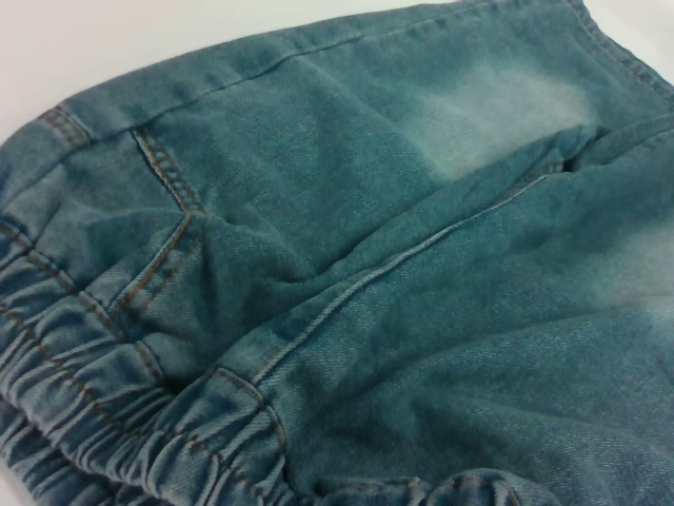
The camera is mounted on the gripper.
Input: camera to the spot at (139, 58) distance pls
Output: That's 0.339 meters.
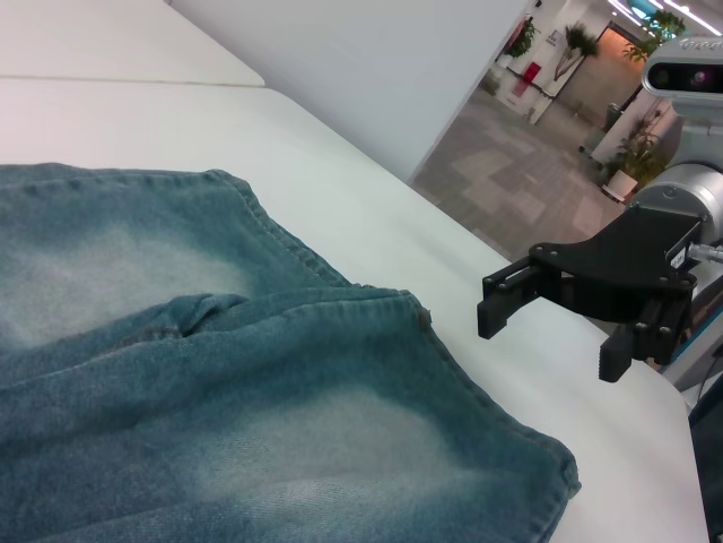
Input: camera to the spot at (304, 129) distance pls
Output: That's 0.764 meters.
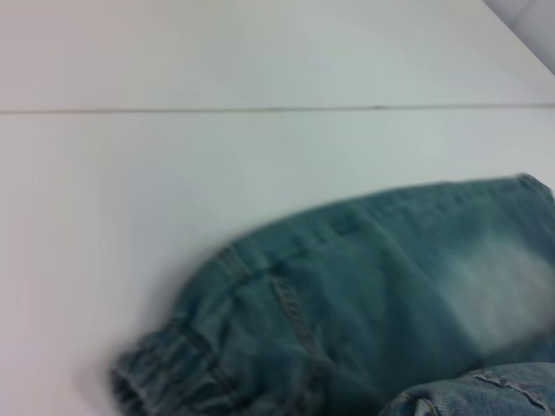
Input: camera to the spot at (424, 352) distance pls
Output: That's 0.345 meters.
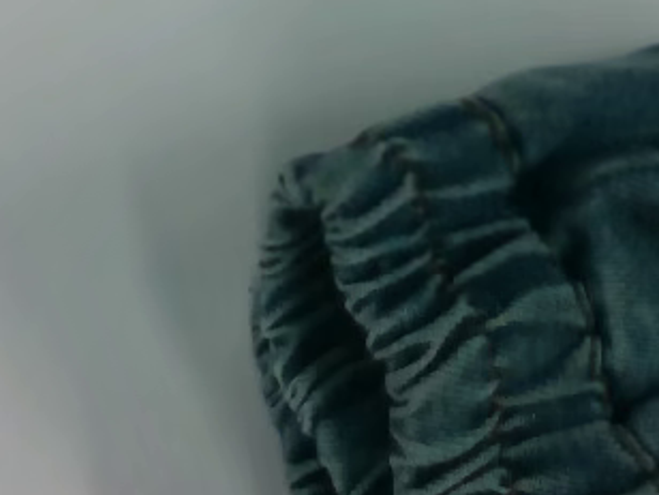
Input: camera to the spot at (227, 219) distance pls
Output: That's 0.237 meters.
